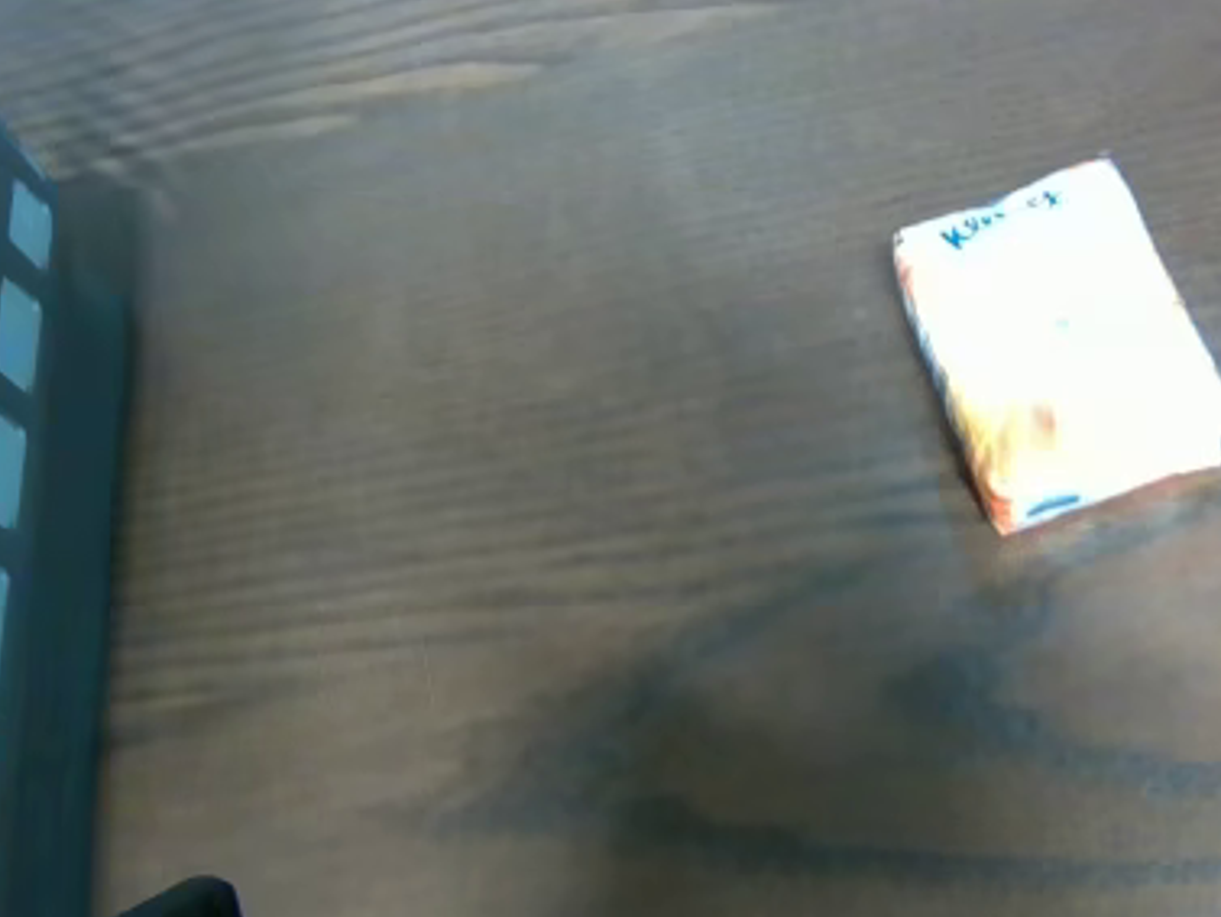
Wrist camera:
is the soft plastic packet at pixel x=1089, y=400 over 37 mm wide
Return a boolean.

True

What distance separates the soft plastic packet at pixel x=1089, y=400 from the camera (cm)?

22

